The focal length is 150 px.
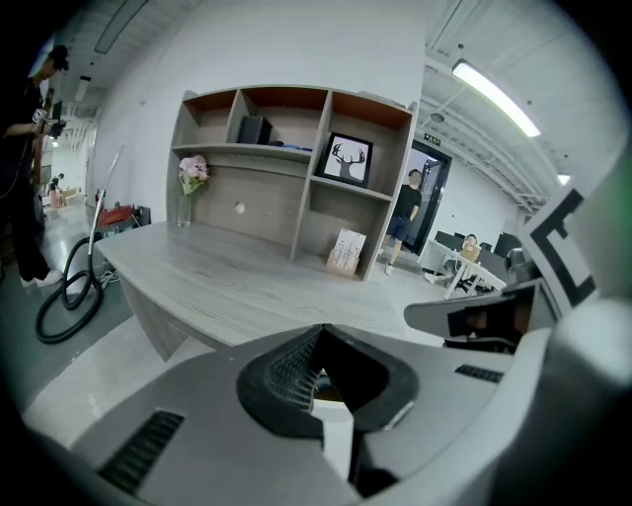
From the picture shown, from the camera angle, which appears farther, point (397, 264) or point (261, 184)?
point (397, 264)

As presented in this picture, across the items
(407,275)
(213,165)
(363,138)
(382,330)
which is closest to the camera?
(382,330)

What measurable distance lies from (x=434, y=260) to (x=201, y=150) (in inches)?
151.70

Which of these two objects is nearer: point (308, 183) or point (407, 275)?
point (308, 183)

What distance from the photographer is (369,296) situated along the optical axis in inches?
15.78

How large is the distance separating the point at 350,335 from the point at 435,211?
376.6 cm

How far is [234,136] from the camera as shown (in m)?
0.399

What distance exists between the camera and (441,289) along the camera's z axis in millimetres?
2396

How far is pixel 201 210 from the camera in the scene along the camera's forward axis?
59.6cm

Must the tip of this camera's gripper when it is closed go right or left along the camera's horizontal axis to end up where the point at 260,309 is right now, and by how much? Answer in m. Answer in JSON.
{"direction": "left", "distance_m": 0.122}

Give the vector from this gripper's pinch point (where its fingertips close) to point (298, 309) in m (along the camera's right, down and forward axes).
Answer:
(-0.050, 0.067, 0.187)

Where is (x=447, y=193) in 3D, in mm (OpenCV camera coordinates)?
(2805, -1279, 2522)

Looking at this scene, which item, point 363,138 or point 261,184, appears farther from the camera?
point 261,184

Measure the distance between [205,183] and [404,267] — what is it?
3407mm

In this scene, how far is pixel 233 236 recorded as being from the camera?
0.563 meters

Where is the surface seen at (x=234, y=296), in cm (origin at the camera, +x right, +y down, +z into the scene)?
(-17.4, 9.3, 27.7)

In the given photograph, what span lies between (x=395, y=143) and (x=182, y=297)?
750mm

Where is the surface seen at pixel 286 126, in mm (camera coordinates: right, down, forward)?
(-121, -476, 458)

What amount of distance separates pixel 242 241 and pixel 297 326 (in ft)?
1.389

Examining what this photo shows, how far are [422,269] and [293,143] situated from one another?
138.62 inches

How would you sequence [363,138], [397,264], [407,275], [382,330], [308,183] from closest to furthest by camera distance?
[382,330]
[308,183]
[363,138]
[407,275]
[397,264]

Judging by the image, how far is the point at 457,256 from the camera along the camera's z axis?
80.73 inches

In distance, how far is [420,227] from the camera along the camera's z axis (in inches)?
122.49

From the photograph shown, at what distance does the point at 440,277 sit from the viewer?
2433mm

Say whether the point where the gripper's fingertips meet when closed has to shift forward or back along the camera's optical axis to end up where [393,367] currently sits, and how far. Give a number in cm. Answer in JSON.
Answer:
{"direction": "back", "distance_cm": 5.9}

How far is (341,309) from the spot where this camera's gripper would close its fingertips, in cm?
23.6

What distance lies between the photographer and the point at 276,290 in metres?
0.338
